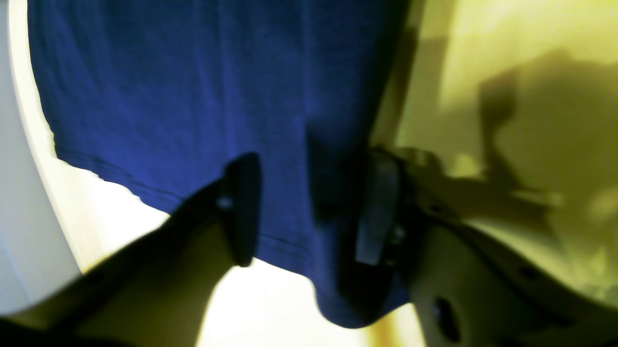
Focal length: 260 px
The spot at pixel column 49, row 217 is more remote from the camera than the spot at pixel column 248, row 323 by 9.7 in.
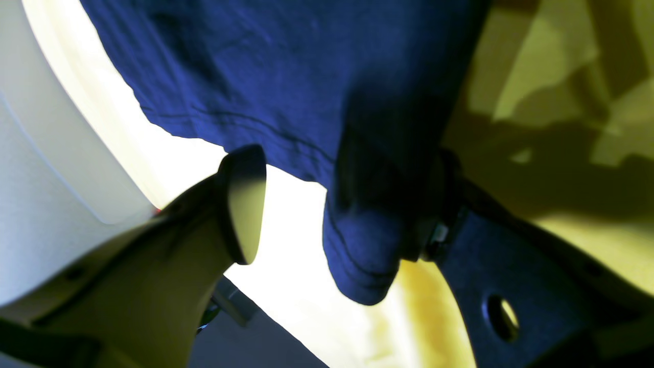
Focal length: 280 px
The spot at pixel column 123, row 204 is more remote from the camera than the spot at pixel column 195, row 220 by 25.1 in.
